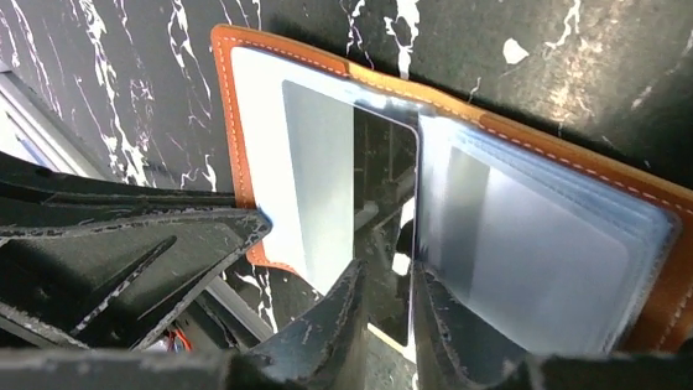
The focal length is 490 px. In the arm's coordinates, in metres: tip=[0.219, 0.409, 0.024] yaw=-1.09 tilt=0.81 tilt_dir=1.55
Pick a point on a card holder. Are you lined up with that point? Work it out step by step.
Card holder: pixel (692, 255)
Spot straight below the gripper: (397, 270)
Error right in the picture: about 0.074 m
Error up in the picture: about 0.037 m
Picture right, in the arm's axes = (cos(yaw), sin(yaw)) = (cos(-1.09), sin(-1.09)) = (0.462, -0.887)
Picture up, in the arm's axes = (-sin(yaw), cos(yaw)) = (0.887, 0.462)
Move = error right * picture right + error up * picture up = 0.074 * (0.462, -0.887) + 0.037 * (0.887, 0.462) = (0.067, -0.049) m
Goal = tip + move = (0.219, 0.409) + (0.067, -0.049) = (0.286, 0.360) m
Length of the move = sqrt(0.067^2 + (-0.049)^2) = 0.083 m
Lined up (within 0.02 m)? 0.083 >= 0.02, so no
